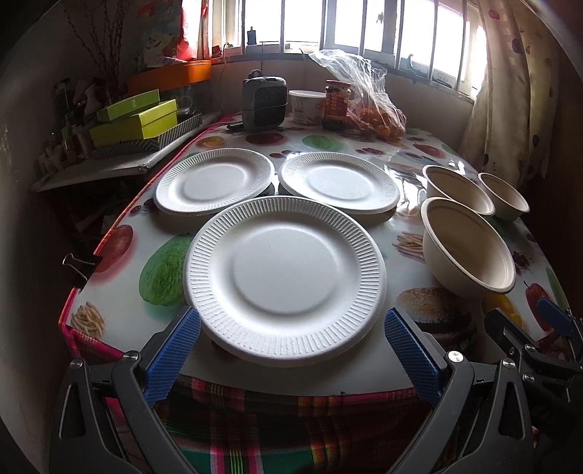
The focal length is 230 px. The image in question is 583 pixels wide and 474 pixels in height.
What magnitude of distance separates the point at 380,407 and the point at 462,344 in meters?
0.095

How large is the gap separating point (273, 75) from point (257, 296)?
795 millimetres

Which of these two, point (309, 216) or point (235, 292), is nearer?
point (235, 292)

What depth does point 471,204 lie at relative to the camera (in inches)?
11.00

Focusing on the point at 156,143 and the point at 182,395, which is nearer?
the point at 182,395

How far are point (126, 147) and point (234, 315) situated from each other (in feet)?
1.867

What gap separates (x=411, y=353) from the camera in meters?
0.076

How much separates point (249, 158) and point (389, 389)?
1.140 ft

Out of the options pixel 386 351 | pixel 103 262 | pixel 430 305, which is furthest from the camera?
pixel 103 262

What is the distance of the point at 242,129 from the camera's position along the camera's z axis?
50.6 centimetres

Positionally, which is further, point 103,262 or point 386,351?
point 103,262

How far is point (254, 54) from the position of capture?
60.5cm

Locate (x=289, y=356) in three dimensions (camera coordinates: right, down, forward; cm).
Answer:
(-0.1, 7.8, 13.3)

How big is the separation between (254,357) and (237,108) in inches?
33.35

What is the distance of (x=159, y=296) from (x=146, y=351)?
12.7 cm

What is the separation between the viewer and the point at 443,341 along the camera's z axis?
0.145 m

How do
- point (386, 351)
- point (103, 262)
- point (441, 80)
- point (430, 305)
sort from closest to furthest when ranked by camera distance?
point (386, 351) < point (430, 305) < point (103, 262) < point (441, 80)

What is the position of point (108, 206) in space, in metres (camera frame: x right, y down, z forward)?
(-0.720, -0.130, 0.665)

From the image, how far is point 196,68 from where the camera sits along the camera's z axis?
0.515 metres

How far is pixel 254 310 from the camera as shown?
16.6 cm

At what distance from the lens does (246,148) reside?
1.353 ft

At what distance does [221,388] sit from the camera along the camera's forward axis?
12.5cm

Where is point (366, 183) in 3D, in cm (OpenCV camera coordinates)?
(11.5, -8.2, 32.4)
